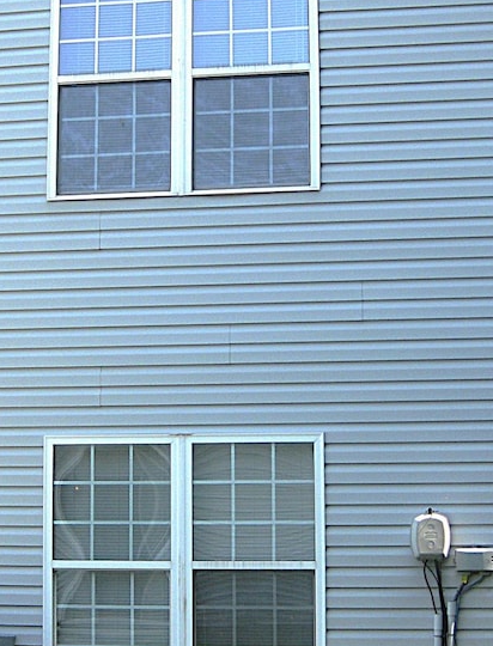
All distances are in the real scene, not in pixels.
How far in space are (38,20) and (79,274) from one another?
160cm

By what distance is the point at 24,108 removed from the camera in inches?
301

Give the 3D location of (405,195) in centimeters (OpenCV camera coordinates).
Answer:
(91, -73, 725)

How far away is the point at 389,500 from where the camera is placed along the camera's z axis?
7.07 m

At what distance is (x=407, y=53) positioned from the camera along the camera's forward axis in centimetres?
735

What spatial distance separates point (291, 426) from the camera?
23.5ft

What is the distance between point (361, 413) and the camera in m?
7.14

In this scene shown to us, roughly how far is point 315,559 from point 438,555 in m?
0.69

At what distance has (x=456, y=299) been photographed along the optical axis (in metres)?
7.17

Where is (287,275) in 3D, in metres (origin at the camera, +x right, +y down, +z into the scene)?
(0.24, -0.27, 7.29)

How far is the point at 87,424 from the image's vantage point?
7352 mm

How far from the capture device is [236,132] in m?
7.43

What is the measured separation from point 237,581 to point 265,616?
0.81 ft

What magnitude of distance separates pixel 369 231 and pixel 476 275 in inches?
25.9

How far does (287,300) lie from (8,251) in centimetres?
173

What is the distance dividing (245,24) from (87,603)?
11.6 feet

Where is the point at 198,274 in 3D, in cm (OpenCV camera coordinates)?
(-28, -28, 736)

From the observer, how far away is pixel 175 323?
7.35m
